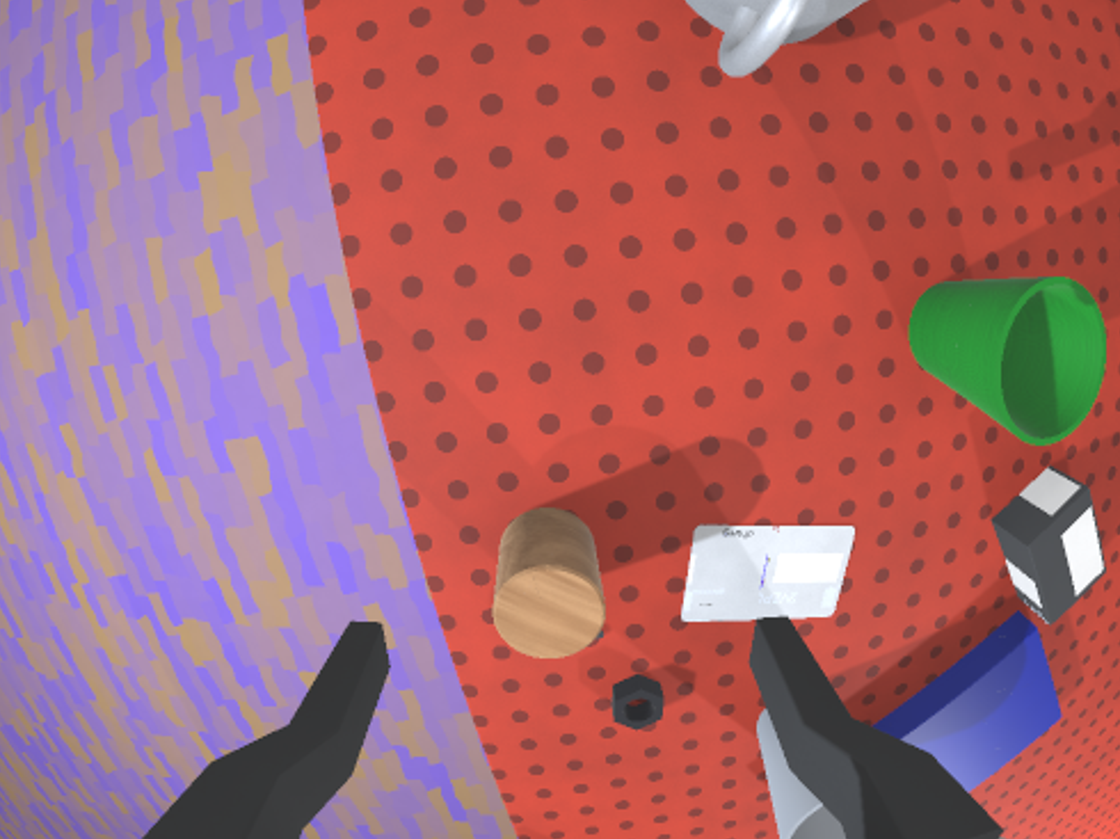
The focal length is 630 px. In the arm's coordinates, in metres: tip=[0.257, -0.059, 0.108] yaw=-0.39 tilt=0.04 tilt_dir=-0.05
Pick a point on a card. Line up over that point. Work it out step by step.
Card: at (764, 572)
Where the gripper would land: (552, 414)
Gap right in the picture ≈ 0.103 m
Gap up in the picture ≈ -0.083 m
Picture right, in the arm's axes = (cos(yaw), sin(yaw)) = (cos(-0.39), sin(-0.39)) = (0.925, -0.380)
Picture up, in the arm's axes = (-sin(yaw), cos(yaw)) = (0.380, 0.925)
Move = gap right × picture right + gap up × picture up = 0.103 × (0.925, -0.380) + (-0.083) × (0.380, 0.925) = (0.064, -0.116) m
Goal = tip + move = (0.257, -0.059) + (0.064, -0.116) = (0.321, -0.175) m
Length of the move = √(0.064² + (-0.116)²) = 0.132 m
Lined up to begin with (within 0.02 m)? 0.132 ≥ 0.02, so no
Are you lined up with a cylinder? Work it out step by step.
Cylinder: at (547, 584)
Where the gripper would land: (552, 414)
Gap right in the picture ≈ -0.005 m
Gap up in the picture ≈ -0.049 m
Picture right, in the arm's axes = (cos(yaw), sin(yaw)) = (cos(-0.39), sin(-0.39)) = (0.925, -0.380)
Picture up, in the arm's axes = (-sin(yaw), cos(yaw)) = (0.380, 0.925)
Move = gap right × picture right + gap up × picture up = -0.005 × (0.925, -0.380) + (-0.049) × (0.380, 0.925) = (-0.023, -0.043) m
Goal = tip + move = (0.257, -0.059) + (-0.023, -0.043) = (0.234, -0.102) m
Length of the move = √((-0.023)² + (-0.043)²) = 0.049 m
Lined up (within 0.02 m)? 0.049 ≥ 0.02, so no
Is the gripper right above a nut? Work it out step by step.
Nut: at (643, 709)
Where the gripper would land: (552, 414)
Gap right in the picture ≈ 0.045 m
Gap up in the picture ≈ -0.162 m
Picture right, in the arm's axes = (cos(yaw), sin(yaw)) = (cos(-0.39), sin(-0.39)) = (0.925, -0.380)
Picture up, in the arm's axes = (-sin(yaw), cos(yaw)) = (0.380, 0.925)
Move = gap right × picture right + gap up × picture up = 0.045 × (0.925, -0.380) + (-0.162) × (0.380, 0.925) = (-0.020, -0.167) m
Goal = tip + move = (0.257, -0.059) + (-0.020, -0.167) = (0.237, -0.226) m
Length of the move = √((-0.020)² + (-0.167)²) = 0.168 m
Lined up (within 0.02 m)? 0.168 ≥ 0.02, so no
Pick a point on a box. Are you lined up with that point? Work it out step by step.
Box: at (1052, 542)
Where the gripper would land: (552, 414)
Gap right in the picture ≈ 0.263 m
Gap up in the picture ≈ -0.064 m
Picture right, in the arm's axes = (cos(yaw), sin(yaw)) = (cos(-0.39), sin(-0.39)) = (0.925, -0.380)
Picture up, in the arm's axes = (-sin(yaw), cos(yaw)) = (0.380, 0.925)
Move = gap right × picture right + gap up × picture up = 0.263 × (0.925, -0.380) + (-0.064) × (0.380, 0.925) = (0.219, -0.159) m
Goal = tip + move = (0.257, -0.059) + (0.219, -0.159) = (0.476, -0.218) m
Length of the move = √(0.219² + (-0.159)²) = 0.271 m
Lined up (within 0.02 m)? 0.271 ≥ 0.02, so no
